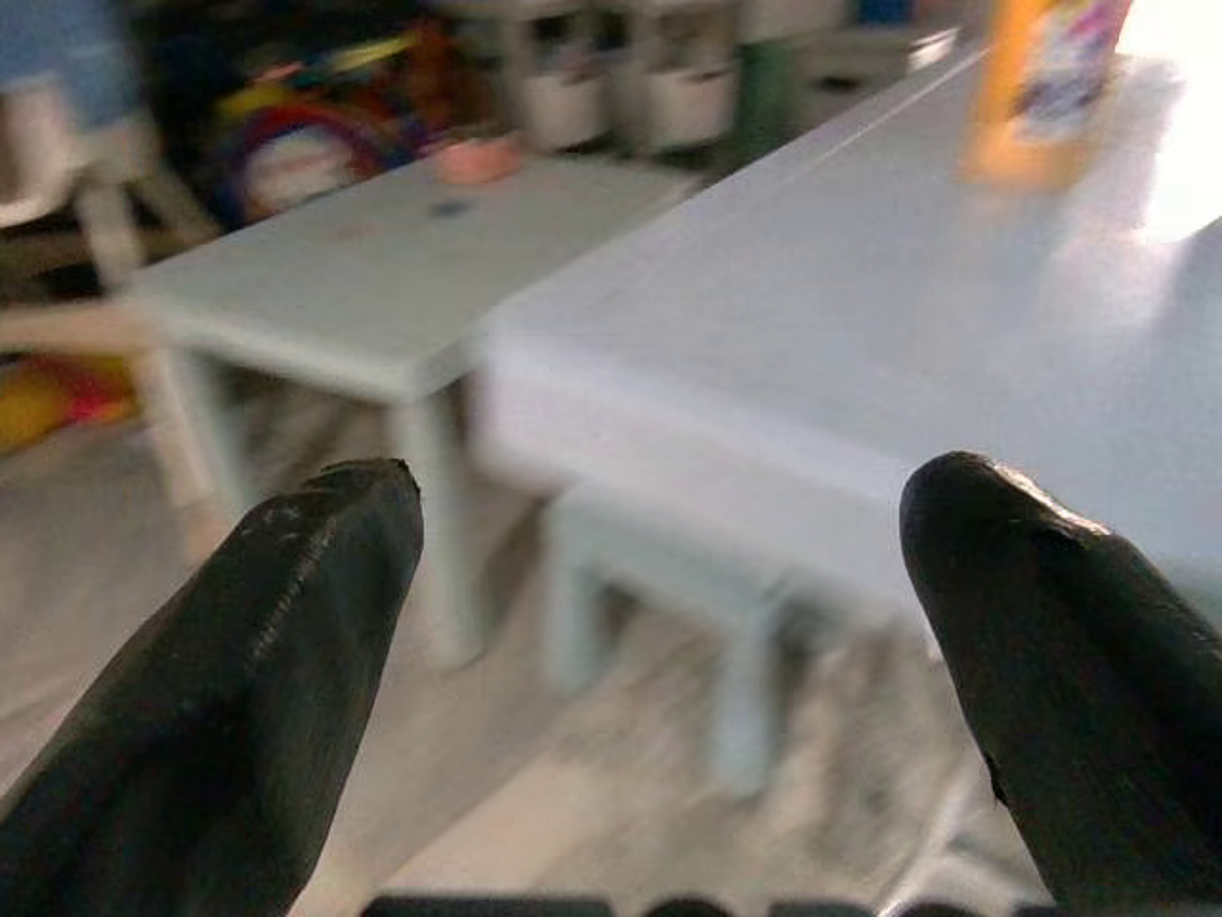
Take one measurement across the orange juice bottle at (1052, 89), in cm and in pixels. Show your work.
True size ≈ 4.7 cm
Edges: (984, 75), (1100, 99)
Size in the image = √((1100 - 984)² + (99 - 75)²) = 118 px
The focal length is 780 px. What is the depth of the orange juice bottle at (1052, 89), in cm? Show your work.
Depth = focal length · true size / size in the image = 780 · 4.7 / 118 = 31.1 cm
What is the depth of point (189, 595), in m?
0.07
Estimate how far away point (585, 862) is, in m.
0.85
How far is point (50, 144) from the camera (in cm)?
102.1
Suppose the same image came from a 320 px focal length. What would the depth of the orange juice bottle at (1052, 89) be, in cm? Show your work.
Depth = focal length · true size / size in the image = 320 · 4.7 / 118 = 12.7 cm
